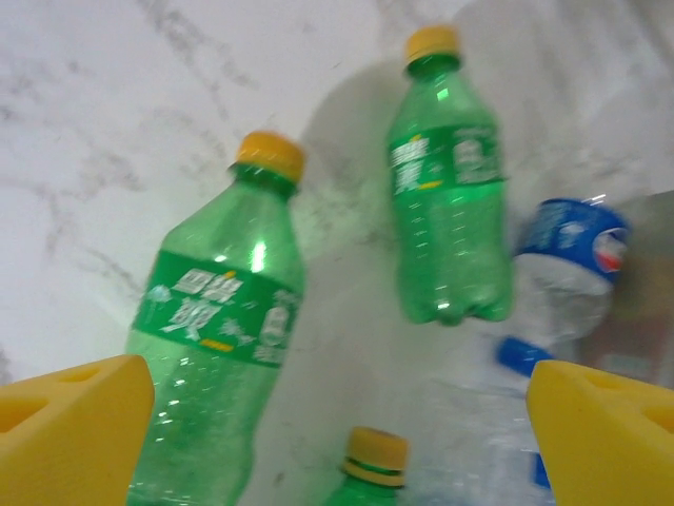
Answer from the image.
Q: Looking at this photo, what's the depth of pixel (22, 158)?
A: approximately 17.0 centimeters
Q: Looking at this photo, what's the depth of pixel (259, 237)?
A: approximately 16.0 centimeters
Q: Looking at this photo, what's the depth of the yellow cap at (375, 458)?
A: approximately 19.0 centimeters
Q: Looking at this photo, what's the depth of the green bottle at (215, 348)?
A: approximately 14.2 centimeters
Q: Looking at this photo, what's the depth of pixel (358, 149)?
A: approximately 24.3 centimeters
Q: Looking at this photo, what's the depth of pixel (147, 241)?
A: approximately 18.9 centimeters
